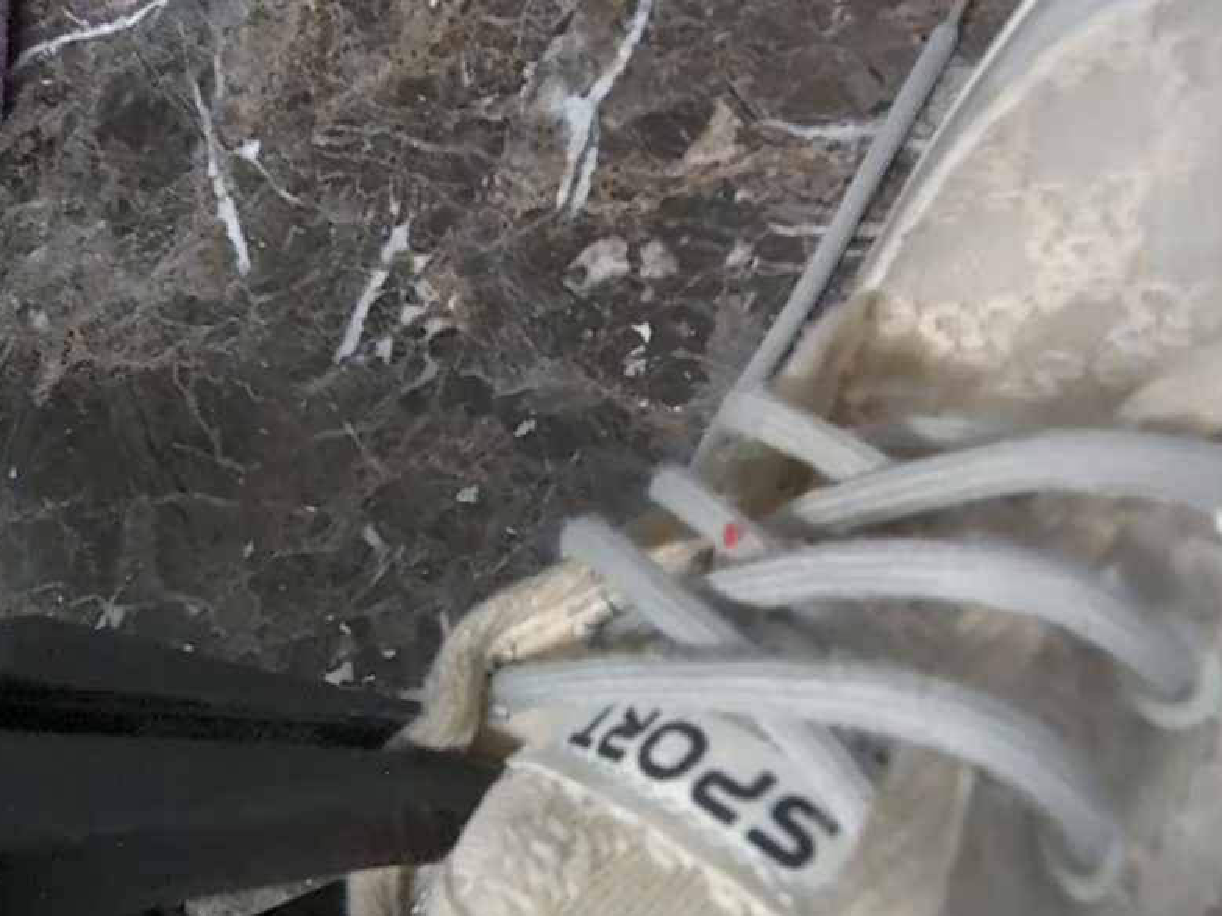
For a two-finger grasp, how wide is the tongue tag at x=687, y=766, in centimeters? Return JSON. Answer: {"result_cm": 1.1}
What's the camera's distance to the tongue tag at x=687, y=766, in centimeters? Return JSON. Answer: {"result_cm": 9.4}
